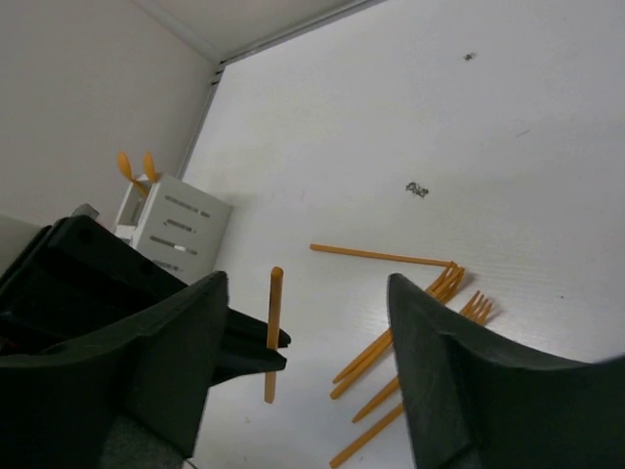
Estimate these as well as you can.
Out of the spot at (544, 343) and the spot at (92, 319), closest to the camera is the spot at (92, 319).
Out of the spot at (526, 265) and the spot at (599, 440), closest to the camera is the spot at (599, 440).
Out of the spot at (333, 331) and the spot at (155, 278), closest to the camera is the spot at (155, 278).
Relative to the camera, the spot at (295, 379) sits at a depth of 434 mm.
